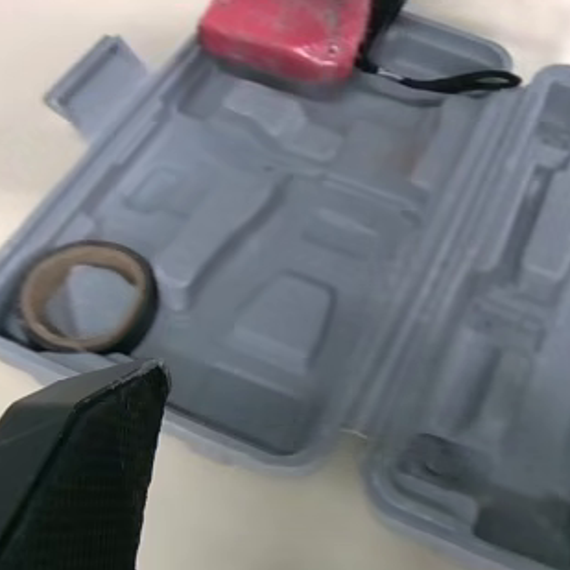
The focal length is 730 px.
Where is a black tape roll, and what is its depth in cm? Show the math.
Location: (47, 273)
Edges: (17, 297), (157, 297)
Size in the image = 157 - 17 = 140 px
True size ≈ 4.3 cm
Depth = focal length · true size / size in the image = 730 · 4.3 / 140 = 22.4 cm
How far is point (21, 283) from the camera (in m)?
0.227
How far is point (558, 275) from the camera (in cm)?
23.8
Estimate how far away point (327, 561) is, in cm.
19.6
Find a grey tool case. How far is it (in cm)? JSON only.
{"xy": [395, 264], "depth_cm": 24.2}
